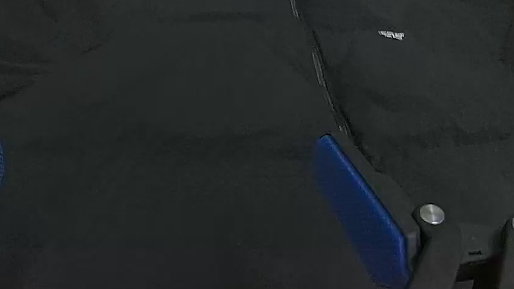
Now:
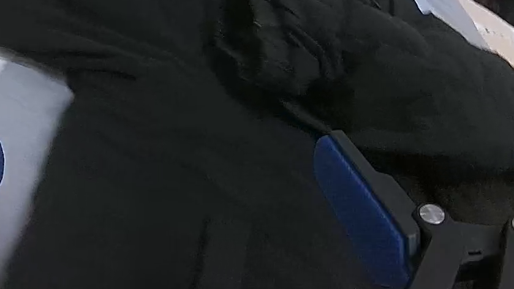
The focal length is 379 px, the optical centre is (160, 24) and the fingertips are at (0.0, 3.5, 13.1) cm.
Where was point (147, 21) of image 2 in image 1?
[16, 42]
